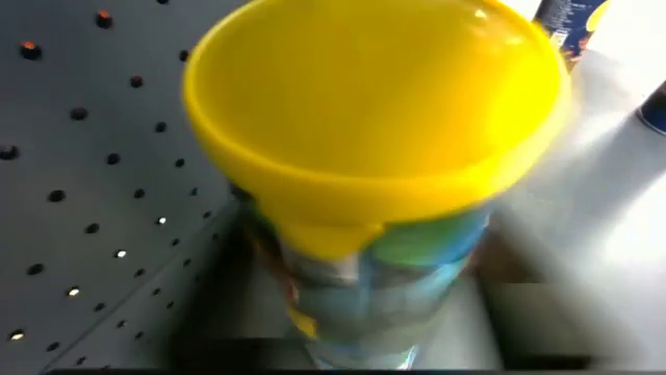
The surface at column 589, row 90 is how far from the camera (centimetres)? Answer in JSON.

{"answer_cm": 40.4}

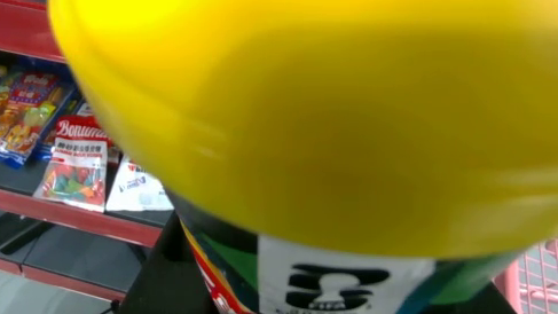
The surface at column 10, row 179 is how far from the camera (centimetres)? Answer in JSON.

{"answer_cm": 64.2}

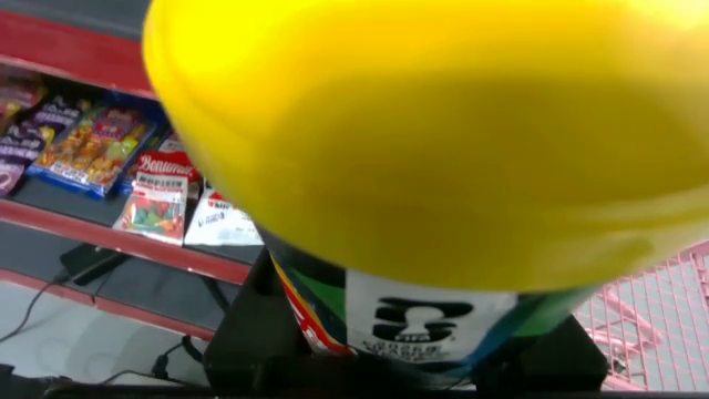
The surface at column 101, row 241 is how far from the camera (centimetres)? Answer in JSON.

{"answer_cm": 65.8}

